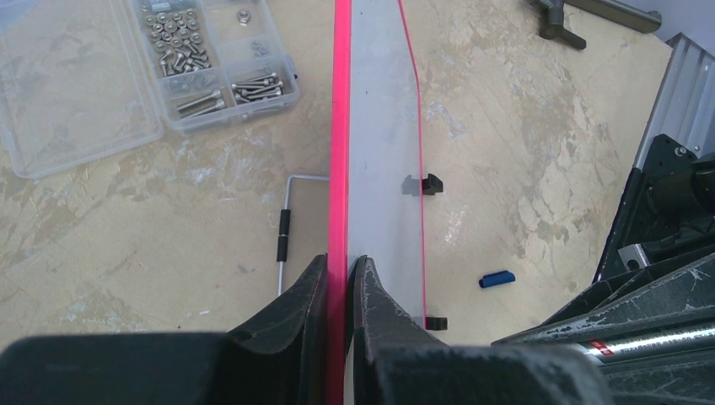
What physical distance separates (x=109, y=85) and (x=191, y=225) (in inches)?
6.73

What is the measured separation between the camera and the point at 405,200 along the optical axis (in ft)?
0.86

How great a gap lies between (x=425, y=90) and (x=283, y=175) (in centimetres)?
20.8

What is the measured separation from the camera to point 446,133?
1.469 ft

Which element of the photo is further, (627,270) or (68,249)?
(68,249)

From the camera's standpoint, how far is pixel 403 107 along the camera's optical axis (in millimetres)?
265

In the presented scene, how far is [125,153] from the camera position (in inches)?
14.22

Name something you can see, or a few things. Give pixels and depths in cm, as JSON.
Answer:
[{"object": "metal rod", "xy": [285, 236], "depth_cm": 37.5}]

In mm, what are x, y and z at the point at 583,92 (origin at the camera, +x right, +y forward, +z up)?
(314, 512, 162)

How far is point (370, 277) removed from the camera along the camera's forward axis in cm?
11.9

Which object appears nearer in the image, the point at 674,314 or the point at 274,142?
the point at 674,314

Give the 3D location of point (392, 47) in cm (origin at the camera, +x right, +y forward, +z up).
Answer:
(1.9, 23.4, 10.2)

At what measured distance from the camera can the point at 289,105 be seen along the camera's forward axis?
15.95 inches

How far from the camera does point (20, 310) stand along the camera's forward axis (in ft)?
1.03

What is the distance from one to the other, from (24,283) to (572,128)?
64.0cm

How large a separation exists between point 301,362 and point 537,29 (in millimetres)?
591

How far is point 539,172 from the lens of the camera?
1.529 feet

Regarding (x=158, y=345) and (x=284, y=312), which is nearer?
(x=158, y=345)
